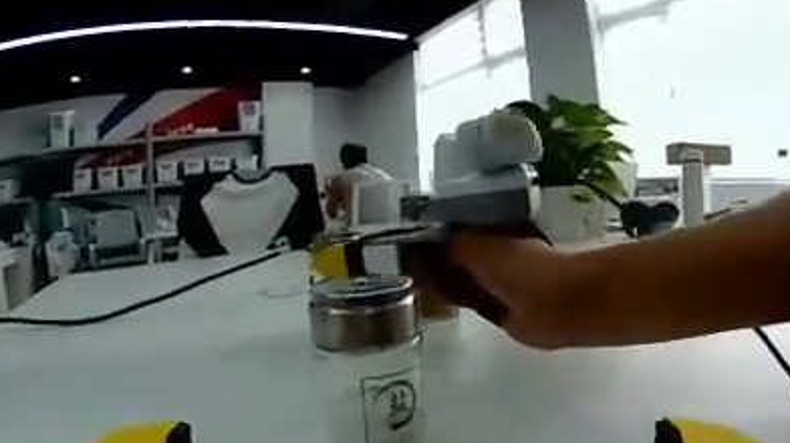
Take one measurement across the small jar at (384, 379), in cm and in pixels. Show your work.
True size ≈ 3.8 cm
Opposite edges: (323, 383), (420, 378)
Apparent size = √((420 - 323)² + (383 - 378)²) = 97 px
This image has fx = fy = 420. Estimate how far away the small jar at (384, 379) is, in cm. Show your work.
Depth = focal length · true size / apparent size = 420 · 3.8 / 97 = 16.5 cm
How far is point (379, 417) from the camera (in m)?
0.154
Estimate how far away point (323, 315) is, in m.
0.155
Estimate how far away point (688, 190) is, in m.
1.002
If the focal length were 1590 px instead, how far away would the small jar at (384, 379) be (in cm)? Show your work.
Depth = focal length · true size / apparent size = 1590 · 3.8 / 97 = 62.3 cm
